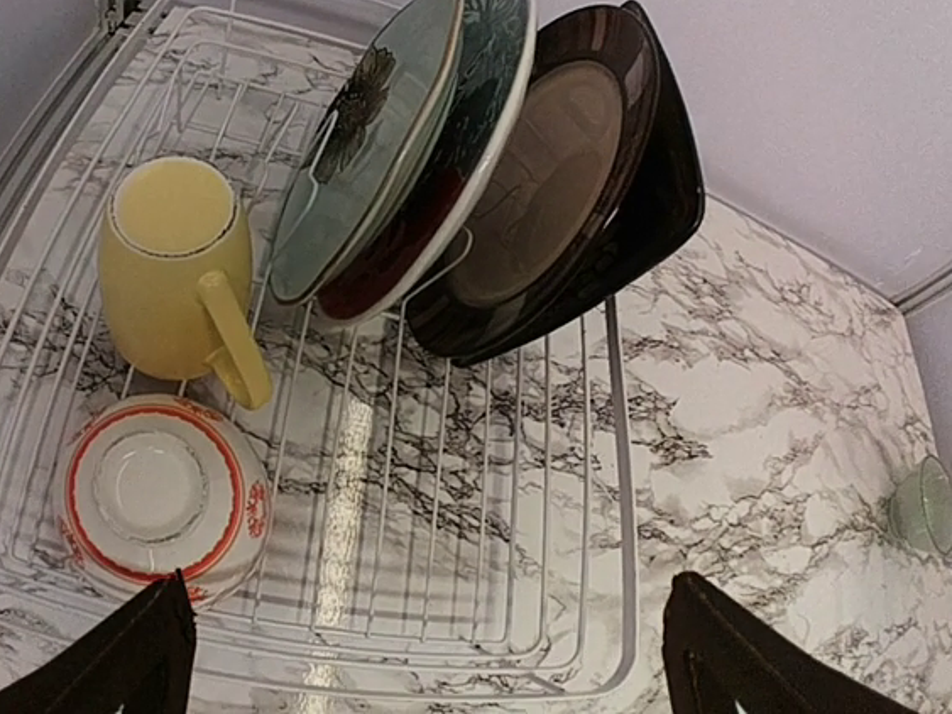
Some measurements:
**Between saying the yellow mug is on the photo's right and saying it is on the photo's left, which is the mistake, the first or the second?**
the first

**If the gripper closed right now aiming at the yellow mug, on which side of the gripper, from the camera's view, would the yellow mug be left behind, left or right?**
left

